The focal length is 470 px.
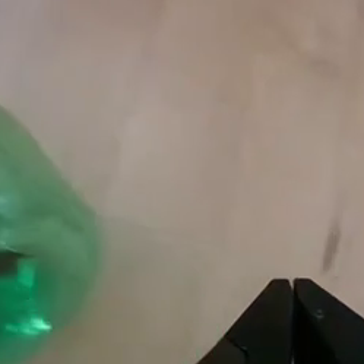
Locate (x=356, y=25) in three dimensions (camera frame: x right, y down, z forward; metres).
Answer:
(0.089, -0.080, 0.239)

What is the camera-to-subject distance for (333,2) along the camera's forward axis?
24.1 cm

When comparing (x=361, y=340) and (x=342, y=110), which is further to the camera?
(x=342, y=110)

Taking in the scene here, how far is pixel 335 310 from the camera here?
0.082 meters

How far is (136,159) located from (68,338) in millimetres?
75

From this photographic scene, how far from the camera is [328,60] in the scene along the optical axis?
0.230 m

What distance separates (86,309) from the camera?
0.183 m

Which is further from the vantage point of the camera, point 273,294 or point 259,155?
point 259,155

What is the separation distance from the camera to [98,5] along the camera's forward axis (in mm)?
223

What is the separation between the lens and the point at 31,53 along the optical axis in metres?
0.211

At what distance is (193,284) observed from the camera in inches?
7.48

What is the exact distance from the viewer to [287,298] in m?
0.089

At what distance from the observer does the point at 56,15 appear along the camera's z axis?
21.9cm

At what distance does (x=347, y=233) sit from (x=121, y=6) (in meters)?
0.144

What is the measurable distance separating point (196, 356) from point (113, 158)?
87 millimetres

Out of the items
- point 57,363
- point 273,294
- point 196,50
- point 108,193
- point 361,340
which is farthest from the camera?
point 196,50

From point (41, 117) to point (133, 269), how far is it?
7.3 centimetres

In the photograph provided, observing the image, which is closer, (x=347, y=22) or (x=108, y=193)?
(x=108, y=193)

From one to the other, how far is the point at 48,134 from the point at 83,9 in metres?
0.061

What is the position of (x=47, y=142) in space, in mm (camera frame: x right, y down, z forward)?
(-53, -15, 200)

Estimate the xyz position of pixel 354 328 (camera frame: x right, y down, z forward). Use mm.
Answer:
(29, 24, 74)

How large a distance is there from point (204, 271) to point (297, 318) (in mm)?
110

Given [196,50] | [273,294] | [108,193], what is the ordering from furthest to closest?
[196,50] → [108,193] → [273,294]
